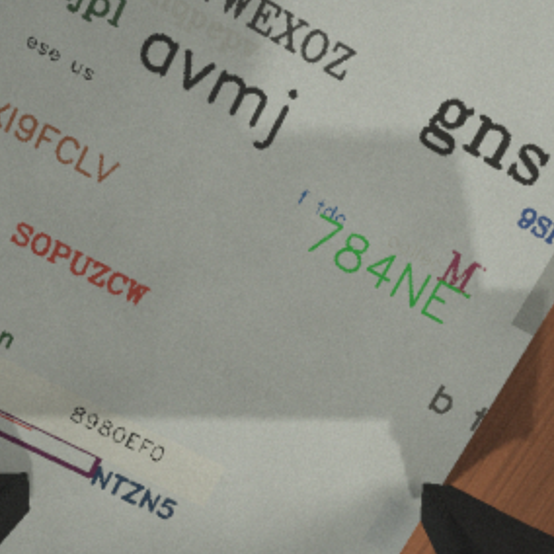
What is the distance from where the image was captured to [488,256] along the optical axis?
12.0 cm

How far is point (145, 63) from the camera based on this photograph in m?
0.114

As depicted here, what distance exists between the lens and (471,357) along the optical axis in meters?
0.122

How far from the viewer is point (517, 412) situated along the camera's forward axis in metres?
0.124

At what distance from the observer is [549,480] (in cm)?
12.6

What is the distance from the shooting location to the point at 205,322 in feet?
0.394

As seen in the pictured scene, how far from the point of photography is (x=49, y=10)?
0.371 ft

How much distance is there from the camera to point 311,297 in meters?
0.120
